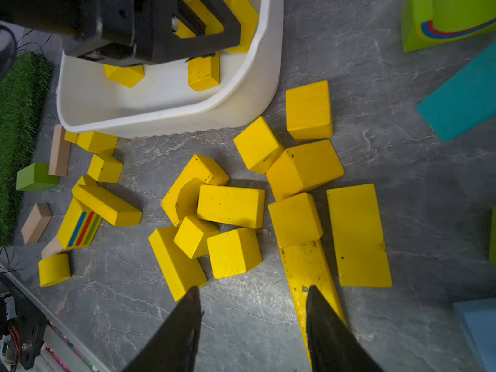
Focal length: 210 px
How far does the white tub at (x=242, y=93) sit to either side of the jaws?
7 mm to the left
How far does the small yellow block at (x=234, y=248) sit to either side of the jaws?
14 mm to the left
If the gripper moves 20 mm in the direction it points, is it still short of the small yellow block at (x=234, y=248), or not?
Yes
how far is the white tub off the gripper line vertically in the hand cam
74 mm up
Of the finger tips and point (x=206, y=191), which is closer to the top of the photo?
Point (x=206, y=191)
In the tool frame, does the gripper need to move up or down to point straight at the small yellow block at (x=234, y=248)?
Down
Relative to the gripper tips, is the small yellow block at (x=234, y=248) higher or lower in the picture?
Higher
